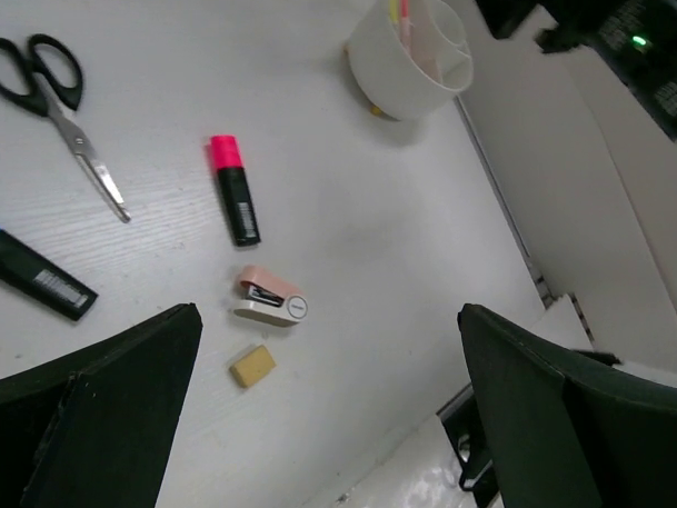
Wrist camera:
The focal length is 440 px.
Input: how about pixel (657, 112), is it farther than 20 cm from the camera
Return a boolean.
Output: True
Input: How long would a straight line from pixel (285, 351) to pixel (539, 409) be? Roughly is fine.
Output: The distance of pixel (285, 351) from pixel (539, 409) is about 32 cm.
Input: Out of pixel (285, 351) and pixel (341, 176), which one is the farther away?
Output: Out of pixel (285, 351) and pixel (341, 176), the one further from the camera is pixel (341, 176).
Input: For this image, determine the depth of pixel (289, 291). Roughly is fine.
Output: In camera coordinates, pixel (289, 291) has a depth of 39 cm.
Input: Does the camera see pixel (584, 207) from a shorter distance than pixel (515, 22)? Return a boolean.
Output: False
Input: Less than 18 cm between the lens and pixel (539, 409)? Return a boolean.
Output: True
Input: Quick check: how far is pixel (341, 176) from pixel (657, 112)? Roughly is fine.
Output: The straight-line distance between pixel (341, 176) and pixel (657, 112) is 30 cm.
